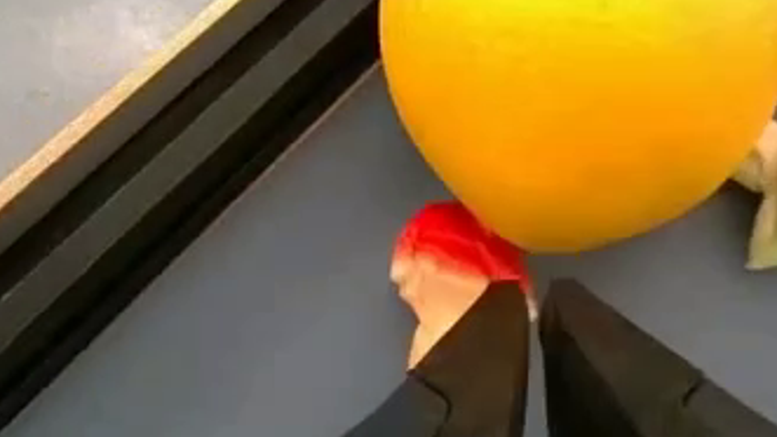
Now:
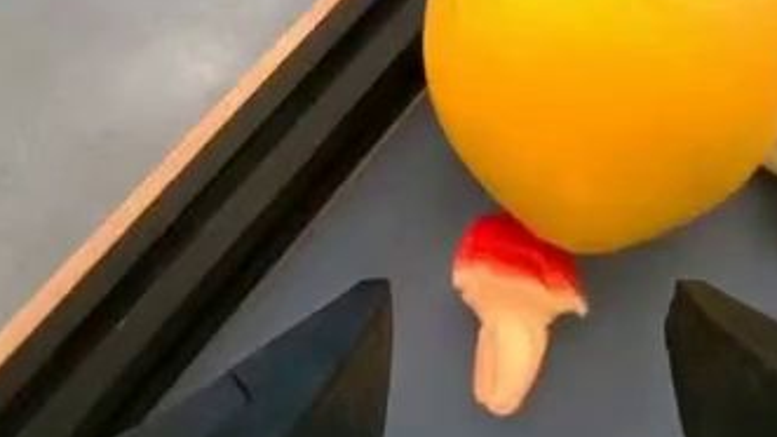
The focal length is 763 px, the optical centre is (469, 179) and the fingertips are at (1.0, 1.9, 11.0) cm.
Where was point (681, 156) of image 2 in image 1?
[655, 152]
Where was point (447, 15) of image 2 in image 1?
out of view
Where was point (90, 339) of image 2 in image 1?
out of view
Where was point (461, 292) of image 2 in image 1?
[399, 287]
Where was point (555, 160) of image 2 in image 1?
[517, 148]
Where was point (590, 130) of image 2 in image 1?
[561, 115]
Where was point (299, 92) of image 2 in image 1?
[234, 55]
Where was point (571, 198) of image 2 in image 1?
[532, 191]
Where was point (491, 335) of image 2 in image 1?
[429, 335]
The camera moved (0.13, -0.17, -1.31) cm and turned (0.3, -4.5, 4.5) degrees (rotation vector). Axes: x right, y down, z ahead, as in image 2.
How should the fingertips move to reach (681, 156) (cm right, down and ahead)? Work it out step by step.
Match in image 1: (655, 152)
Lens distortion: small
With the camera's turn undone = (655, 152) rotated by (-0.3, 4.5, -4.5) degrees = (717, 138)
Disparity in x = 717 - 681 = 36 px
Pixels from centre = 717 - 469 = 248 px
Depth = (focal length · move right - pixels from centre · move ahead) / disparity = (763 · 0.13 - 248 · (-1.31)) / 36 = (99.19 - (-324.88)) / 36 = 424.07 / 36 = 11.8 cm
Right of the camera = (x - centre x) · depth / focal length = (681 - 469) · 11.8 / 763 = 3.3 cm
Down from the camera = (y - centre y) · depth / focal length = (156 - 179) · 11.8 / 763 = -0.4 cm
Offset = (right, down, depth) - fingertips = (3.3, -0.4, 11.8) - (1.0, 1.9, 11.0) = (2.3, -2.3, 0.8) cm
Is that point where the fingertips would close? no
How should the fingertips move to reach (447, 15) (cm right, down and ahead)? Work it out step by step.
Match in image 1: out of view, so can't triangulate
Depth by eye ≈ 11.9 cm
Right of the camera = (x - centre x) · depth / focal length = (447 - 469) · 11.9 / 763 = -0.3 cm
Down from the camera = (y - centre y) · depth / focal length = (15 - 179) · 11.9 / 763 = -2.6 cm
Offset = (right, down, depth) - fingertips = (-0.3, -2.6, 11.9) - (1.0, 1.9, 11.0) = (-1.3, -4.5, 0.9) cm
Is that point where the fingertips would close? no
